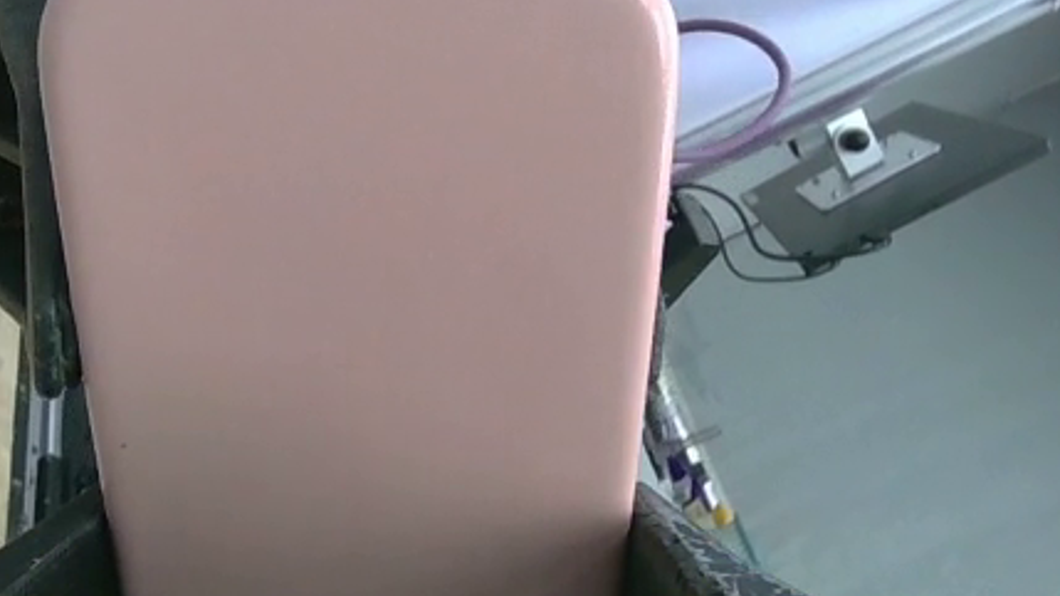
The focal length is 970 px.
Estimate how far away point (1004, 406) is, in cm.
348.1
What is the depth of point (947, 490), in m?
3.502
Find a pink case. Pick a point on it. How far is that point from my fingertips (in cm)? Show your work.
Where the fingertips would meet: at (384, 502), depth ≈ 14.8 cm
Pink case: at (361, 147), depth ≈ 10.7 cm
Ahead = object depth − fingertip depth = 10.7 − 14.8 = -4.1 cm
Right of the fingertips ≈ 0.0 cm
Down from the fingertips ≈ -4.6 cm
Straight-line distance = √(ahead² + right² + down²) = √((-4.1)² + 0.0² + (-4.6)²) = 6.2 cm
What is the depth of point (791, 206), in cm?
103.4
